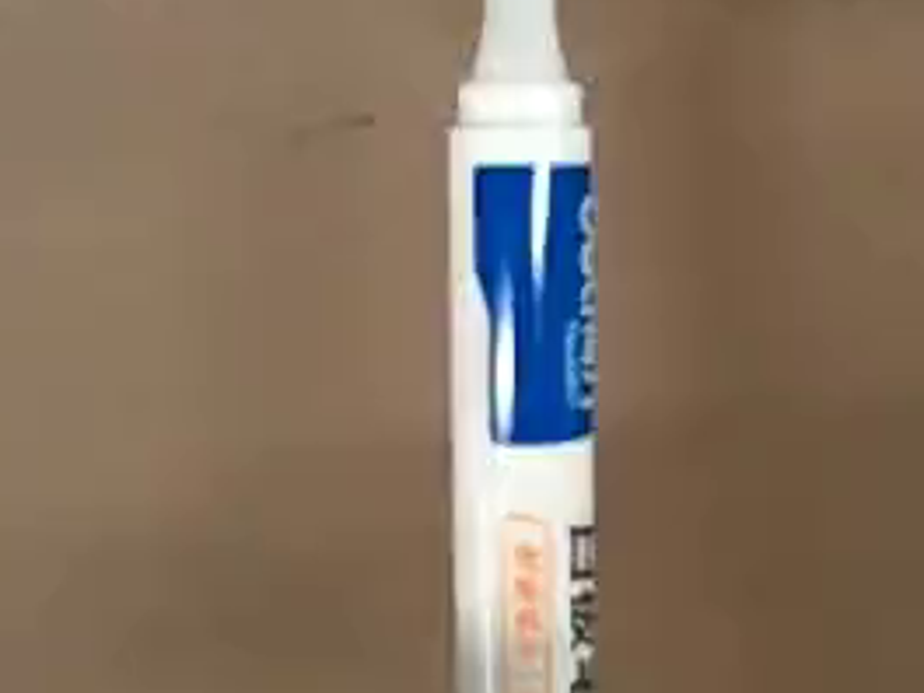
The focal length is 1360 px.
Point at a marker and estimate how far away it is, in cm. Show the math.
Location: (523, 348)
Edge pixels: (456, 503), (593, 503)
Size in the image = 593 - 456 = 137 px
Real size ≈ 1.4 cm
Distance from the camera = focal length · real size / size in the image = 1360 · 1.4 / 137 = 13.9 cm
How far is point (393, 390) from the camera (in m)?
0.207
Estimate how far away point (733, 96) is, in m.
0.193
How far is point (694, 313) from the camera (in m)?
0.203
